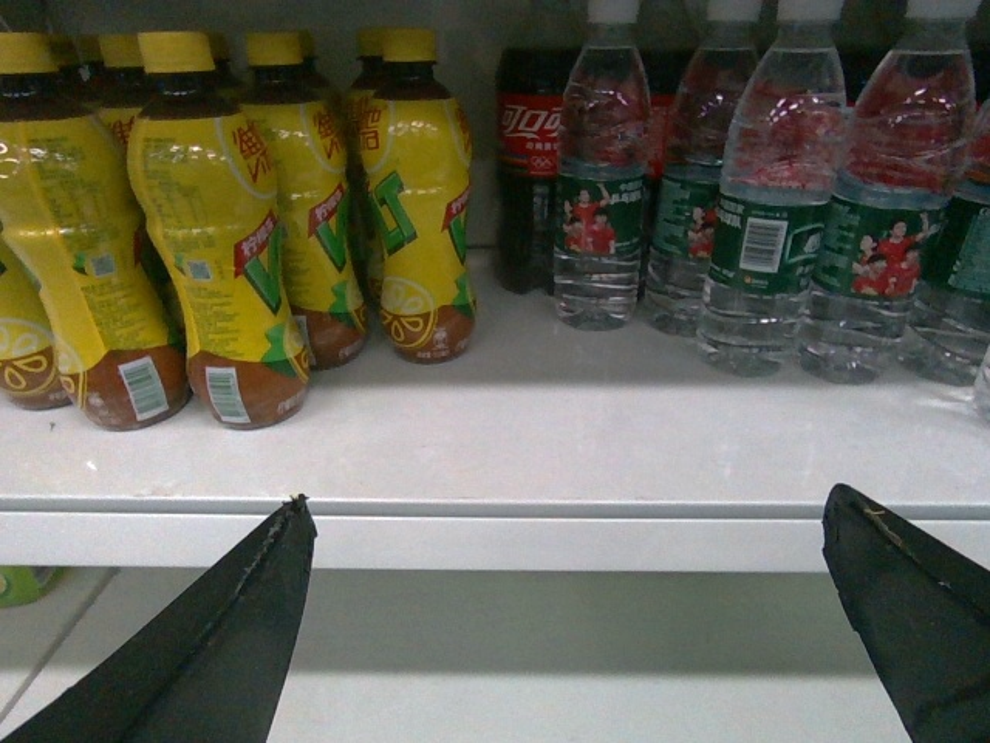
### tool tip to the yellow bottle @ <297, 123>, in tool frame
Answer in m.
0.123 m to the left, 0.021 m up, 0.297 m forward

